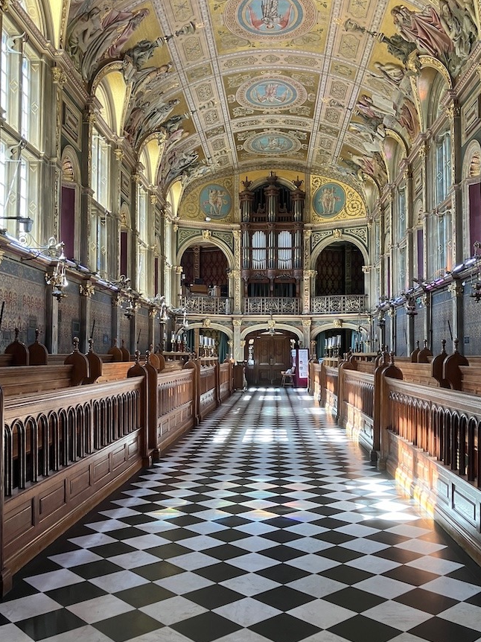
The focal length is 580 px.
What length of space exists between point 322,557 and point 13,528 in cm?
213

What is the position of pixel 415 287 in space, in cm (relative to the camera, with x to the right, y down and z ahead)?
(607, -115, 2030)

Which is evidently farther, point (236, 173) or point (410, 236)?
point (236, 173)

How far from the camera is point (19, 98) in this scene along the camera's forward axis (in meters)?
12.9

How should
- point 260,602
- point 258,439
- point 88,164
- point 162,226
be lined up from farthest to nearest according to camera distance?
point 162,226, point 88,164, point 258,439, point 260,602

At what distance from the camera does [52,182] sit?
14.0 metres

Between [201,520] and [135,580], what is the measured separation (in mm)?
1473

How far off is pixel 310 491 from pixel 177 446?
3.71 meters

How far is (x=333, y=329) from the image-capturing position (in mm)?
34896

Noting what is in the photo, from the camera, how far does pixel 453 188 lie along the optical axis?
1636cm

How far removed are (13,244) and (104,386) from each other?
625 centimetres

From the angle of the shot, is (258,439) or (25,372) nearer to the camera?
(25,372)

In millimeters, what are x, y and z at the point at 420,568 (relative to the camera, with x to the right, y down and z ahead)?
(1218, 1677, 3920)

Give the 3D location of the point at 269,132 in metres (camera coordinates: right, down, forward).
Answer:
(1.37, -8.82, 27.45)

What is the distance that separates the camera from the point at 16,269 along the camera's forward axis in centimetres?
1194

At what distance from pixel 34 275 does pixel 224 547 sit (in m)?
10.0

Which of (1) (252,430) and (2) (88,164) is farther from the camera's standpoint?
(2) (88,164)

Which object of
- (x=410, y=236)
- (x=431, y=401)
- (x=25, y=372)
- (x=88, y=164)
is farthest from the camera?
(x=410, y=236)

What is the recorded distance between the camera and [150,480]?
270 inches

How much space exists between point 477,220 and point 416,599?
13.8m

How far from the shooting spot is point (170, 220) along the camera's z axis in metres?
30.7

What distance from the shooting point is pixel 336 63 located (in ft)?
67.6

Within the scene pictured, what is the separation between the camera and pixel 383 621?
10.1 feet
